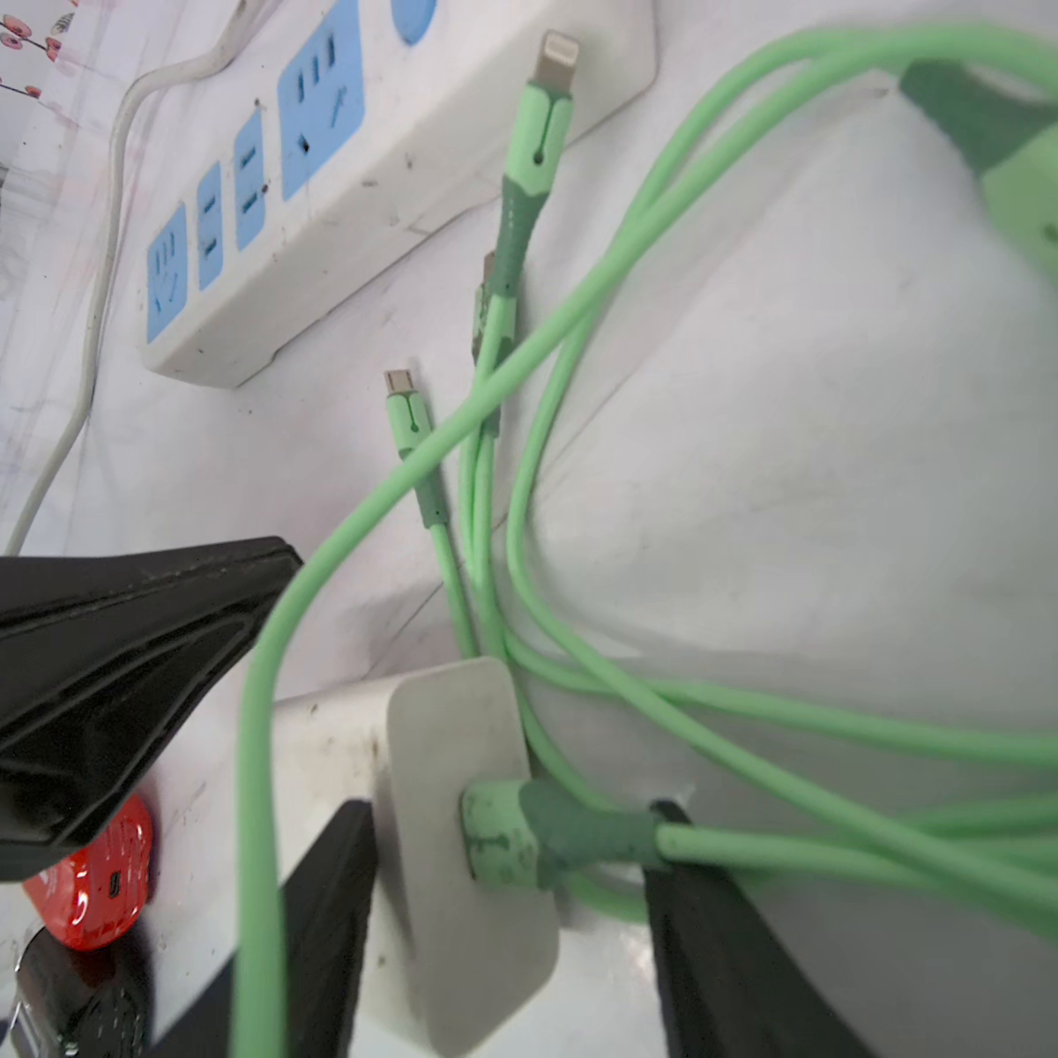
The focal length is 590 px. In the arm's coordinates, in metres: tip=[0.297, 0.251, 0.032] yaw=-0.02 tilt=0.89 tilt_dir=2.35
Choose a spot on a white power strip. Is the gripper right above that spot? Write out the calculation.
White power strip: pixel (380, 90)
Spot straight below the gripper: (514, 844)
Error right in the picture ≈ -0.030 m
Error up in the picture ≈ 0.132 m
Picture right, in the arm's axes = (cos(yaw), sin(yaw)) = (cos(-0.02), sin(-0.02)) = (1.000, -0.020)
Picture up, in the arm's axes = (-sin(yaw), cos(yaw)) = (0.020, 1.000)
Move = error right × picture right + error up × picture up = -0.030 × (1.000, -0.020) + 0.132 × (0.020, 1.000) = (-0.027, 0.133) m
Target = tip + move = (0.297, 0.251) + (-0.027, 0.133) = (0.270, 0.384) m
Distance to move = √((-0.027)² + 0.133²) = 0.136 m
Lined up (within 0.02 m)? 0.136 ≥ 0.02, so no
